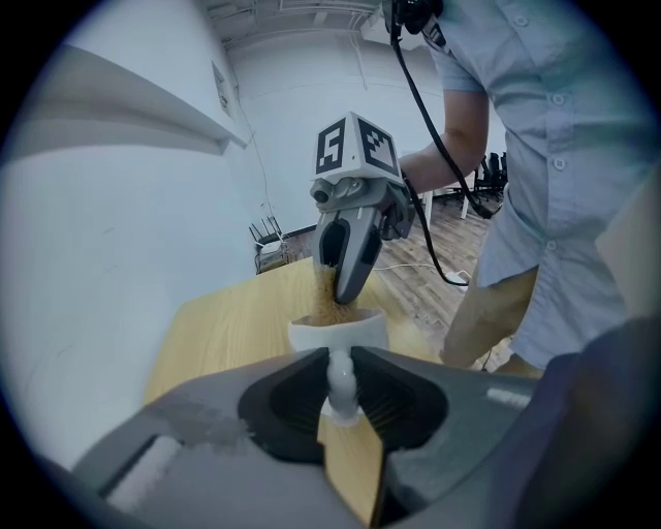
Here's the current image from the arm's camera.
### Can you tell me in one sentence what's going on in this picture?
A person in a light blue shirt uses a hand-held gripper with black-and-white markers to hold a brown, bristly-looking item over a white cup at a wooden table, while another gripper is at the cup in the foreground.

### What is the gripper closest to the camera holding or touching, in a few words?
The white cup's handle

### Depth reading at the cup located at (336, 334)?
That's 123 mm.

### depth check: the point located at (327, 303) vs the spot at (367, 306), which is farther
Farther: the spot at (367, 306)

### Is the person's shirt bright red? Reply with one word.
No

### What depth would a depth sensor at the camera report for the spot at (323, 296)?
Close to 151 mm.

